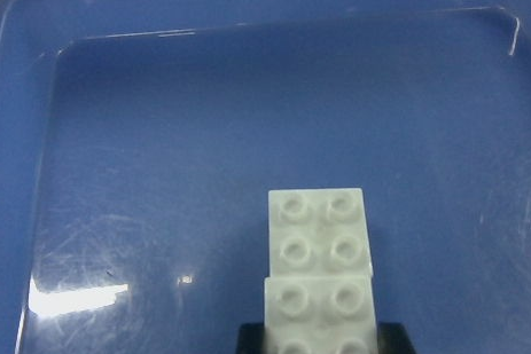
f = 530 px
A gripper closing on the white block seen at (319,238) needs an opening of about 3.1 cm.
